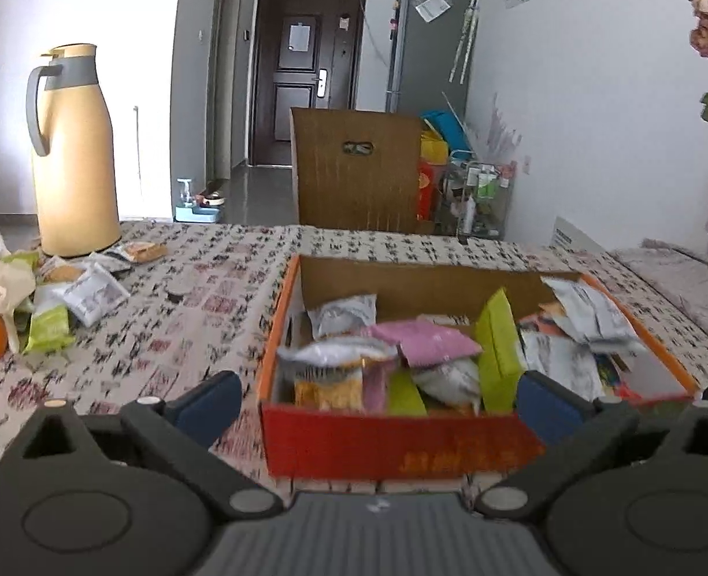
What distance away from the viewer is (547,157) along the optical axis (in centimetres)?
166.4

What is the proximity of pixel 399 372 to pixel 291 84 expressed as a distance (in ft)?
15.230

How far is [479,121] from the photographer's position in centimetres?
253.7

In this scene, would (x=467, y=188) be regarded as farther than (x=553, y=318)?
Yes

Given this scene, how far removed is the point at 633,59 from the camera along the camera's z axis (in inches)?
39.55

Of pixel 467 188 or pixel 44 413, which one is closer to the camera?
pixel 44 413

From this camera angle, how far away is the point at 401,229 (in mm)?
1289

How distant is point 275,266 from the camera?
56.8cm

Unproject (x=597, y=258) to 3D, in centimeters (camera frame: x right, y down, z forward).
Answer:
(44.4, -5.0, 69.9)

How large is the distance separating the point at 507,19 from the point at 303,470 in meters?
2.568

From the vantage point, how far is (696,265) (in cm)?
64.2

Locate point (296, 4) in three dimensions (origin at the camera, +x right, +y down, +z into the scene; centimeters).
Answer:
(-67.1, -303.2, 390.9)

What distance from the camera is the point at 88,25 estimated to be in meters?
2.046

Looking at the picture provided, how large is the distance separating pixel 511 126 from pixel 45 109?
6.992 ft

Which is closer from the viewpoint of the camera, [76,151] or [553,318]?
[553,318]

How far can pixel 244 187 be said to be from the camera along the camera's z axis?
145.41 inches

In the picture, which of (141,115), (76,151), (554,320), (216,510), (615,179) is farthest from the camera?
(141,115)

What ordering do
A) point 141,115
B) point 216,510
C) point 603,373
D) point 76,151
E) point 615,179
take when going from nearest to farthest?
point 216,510
point 603,373
point 76,151
point 615,179
point 141,115

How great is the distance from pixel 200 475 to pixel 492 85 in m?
2.703

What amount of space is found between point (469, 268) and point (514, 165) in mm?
1814

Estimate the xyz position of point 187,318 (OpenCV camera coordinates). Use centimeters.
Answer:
(-17.7, 3.4, 43.7)

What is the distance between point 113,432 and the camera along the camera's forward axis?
8.2cm

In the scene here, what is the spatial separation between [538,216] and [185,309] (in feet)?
5.440
